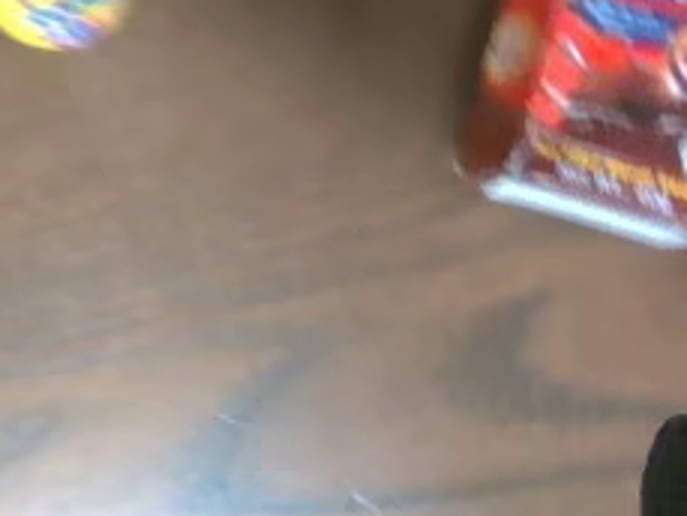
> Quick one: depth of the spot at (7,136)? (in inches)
12.4 inches
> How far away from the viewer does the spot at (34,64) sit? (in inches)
12.4 inches
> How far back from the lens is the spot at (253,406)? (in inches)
12.4 inches
